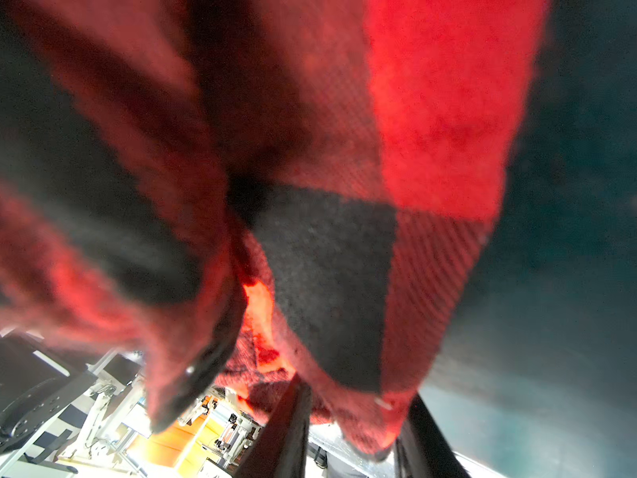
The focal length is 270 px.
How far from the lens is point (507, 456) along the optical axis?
10.1 centimetres

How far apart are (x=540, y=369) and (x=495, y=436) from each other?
5.7cm

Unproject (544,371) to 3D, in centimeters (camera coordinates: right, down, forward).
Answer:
(5.0, 2.7, 5.5)

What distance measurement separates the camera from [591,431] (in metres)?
0.062

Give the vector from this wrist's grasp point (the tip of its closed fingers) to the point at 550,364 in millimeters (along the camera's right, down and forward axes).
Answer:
(41, -23, -42)

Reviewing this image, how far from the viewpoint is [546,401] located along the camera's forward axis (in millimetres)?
63

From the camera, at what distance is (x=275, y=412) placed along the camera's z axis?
0.245 feet

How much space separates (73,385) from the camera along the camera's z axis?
312mm

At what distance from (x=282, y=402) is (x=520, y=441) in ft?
0.266

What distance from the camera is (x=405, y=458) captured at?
6.3 cm

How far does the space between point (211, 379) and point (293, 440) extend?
0.032 metres

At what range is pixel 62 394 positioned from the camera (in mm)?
303

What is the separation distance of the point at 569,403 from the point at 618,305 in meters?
0.037

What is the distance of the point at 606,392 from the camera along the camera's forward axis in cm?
5.0

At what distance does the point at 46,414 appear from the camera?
0.301 meters

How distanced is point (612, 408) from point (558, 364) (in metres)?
0.016

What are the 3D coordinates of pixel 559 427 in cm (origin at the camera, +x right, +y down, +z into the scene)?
(6.5, 4.7, 6.8)

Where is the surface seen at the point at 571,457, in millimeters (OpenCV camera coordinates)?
(76, 62, 75)
